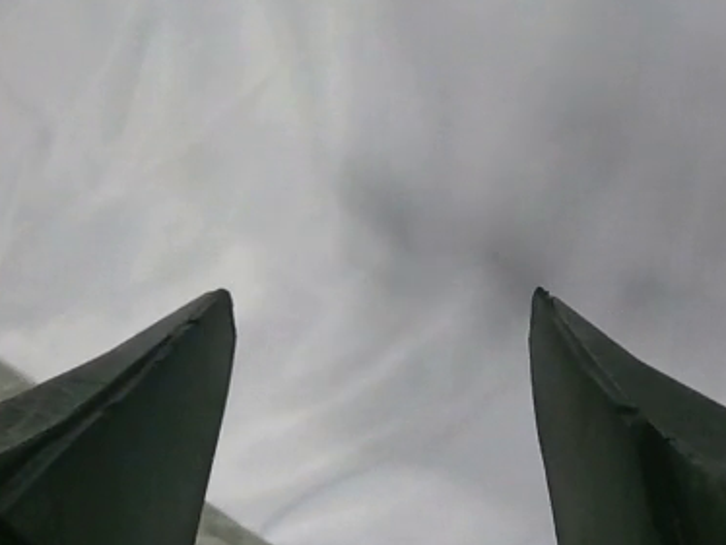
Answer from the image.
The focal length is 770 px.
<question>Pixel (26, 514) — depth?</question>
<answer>approximately 0.074 m</answer>
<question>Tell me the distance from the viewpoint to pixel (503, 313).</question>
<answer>approximately 0.219 m</answer>
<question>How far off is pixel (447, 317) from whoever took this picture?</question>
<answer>approximately 0.222 m</answer>
